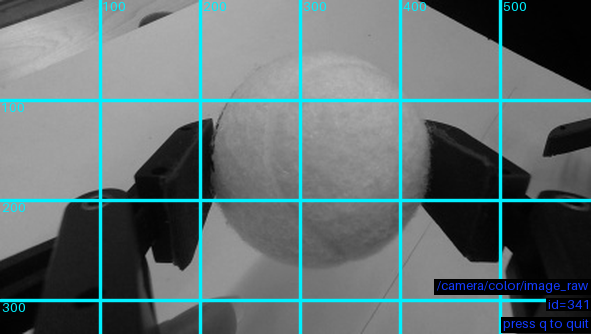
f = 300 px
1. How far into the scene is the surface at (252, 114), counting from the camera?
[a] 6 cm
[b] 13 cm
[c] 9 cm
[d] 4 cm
c
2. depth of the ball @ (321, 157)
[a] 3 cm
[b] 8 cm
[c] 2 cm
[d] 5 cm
b
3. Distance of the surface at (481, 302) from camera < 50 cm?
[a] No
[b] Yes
b
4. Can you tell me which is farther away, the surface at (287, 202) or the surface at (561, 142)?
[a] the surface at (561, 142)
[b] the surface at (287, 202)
a
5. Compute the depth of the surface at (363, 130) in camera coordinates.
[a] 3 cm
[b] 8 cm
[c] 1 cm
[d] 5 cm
b
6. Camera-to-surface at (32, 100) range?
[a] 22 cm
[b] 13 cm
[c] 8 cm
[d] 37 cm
a
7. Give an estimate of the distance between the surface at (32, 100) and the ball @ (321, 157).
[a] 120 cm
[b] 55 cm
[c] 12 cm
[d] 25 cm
d
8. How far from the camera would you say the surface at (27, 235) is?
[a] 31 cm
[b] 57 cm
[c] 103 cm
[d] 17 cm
d
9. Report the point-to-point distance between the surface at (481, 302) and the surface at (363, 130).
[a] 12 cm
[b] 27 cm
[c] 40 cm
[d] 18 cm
d
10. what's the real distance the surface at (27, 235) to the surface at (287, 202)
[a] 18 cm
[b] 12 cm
a
